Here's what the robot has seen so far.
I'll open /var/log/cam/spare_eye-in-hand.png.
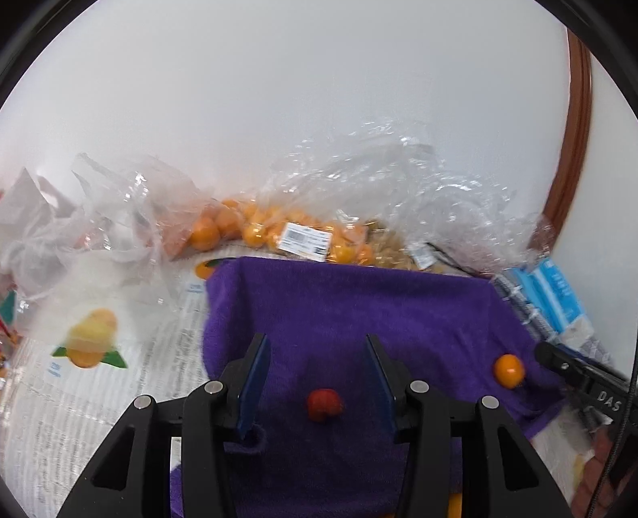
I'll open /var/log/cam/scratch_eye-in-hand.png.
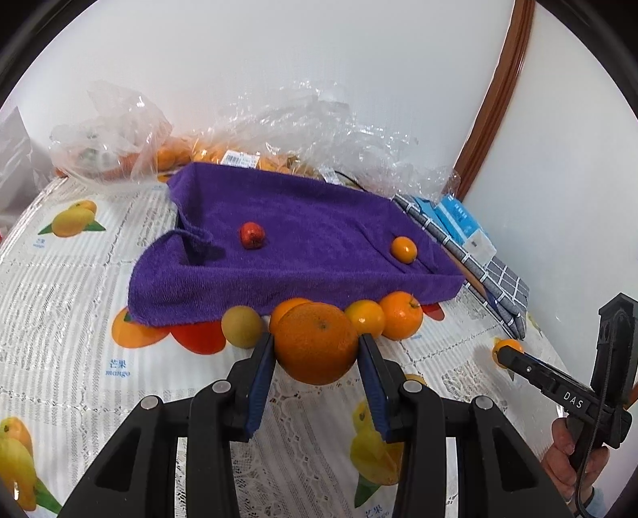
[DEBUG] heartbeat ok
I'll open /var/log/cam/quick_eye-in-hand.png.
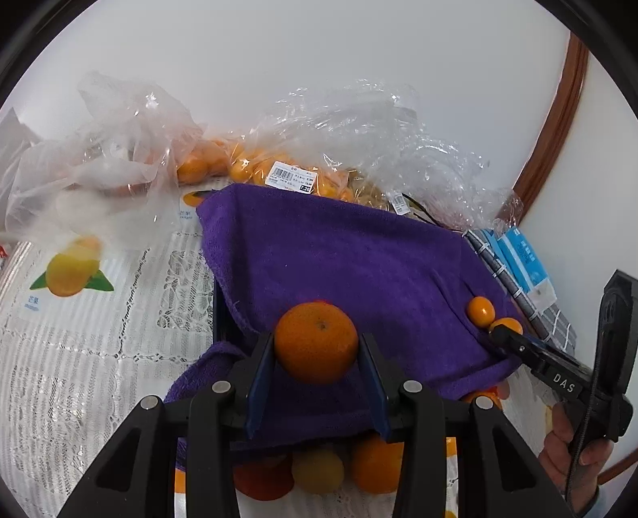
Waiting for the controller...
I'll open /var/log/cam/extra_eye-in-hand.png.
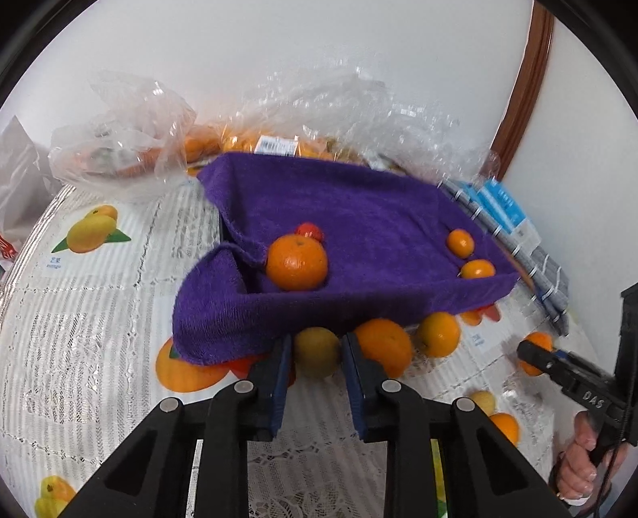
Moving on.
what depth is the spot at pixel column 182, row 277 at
~15.6 cm
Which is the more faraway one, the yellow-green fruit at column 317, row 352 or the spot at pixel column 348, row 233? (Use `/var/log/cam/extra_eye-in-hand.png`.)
the spot at pixel column 348, row 233
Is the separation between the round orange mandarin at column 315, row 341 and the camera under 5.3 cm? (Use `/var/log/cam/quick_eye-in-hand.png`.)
no
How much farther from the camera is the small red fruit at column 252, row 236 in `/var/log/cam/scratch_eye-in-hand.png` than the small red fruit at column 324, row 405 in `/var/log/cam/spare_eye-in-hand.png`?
8.0 cm
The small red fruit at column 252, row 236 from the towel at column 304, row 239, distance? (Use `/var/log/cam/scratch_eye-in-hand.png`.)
~7.4 cm
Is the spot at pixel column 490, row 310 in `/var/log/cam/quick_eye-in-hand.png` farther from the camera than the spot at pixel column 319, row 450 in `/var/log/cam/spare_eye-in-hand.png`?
yes
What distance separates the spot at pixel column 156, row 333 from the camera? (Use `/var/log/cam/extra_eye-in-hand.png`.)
~12.1 cm
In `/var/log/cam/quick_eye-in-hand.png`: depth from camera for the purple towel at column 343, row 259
~24.0 cm
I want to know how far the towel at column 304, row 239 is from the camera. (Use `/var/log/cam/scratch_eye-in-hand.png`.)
~27.4 cm
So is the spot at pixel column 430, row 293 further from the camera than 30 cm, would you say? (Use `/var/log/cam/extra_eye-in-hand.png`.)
no
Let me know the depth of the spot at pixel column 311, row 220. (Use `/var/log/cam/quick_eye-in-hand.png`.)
~24.8 cm
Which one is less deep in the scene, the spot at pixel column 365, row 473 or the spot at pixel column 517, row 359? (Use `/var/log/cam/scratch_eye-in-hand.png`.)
the spot at pixel column 365, row 473
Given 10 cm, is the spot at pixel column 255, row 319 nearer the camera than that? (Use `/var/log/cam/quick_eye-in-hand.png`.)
no
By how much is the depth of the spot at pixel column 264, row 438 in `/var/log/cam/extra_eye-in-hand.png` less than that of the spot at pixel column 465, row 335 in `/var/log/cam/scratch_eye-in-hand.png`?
18.8 cm
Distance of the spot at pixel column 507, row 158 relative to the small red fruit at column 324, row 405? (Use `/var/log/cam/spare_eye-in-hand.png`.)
~55.5 cm
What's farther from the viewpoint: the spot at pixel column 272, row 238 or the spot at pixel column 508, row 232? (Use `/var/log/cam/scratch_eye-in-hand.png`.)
the spot at pixel column 508, row 232
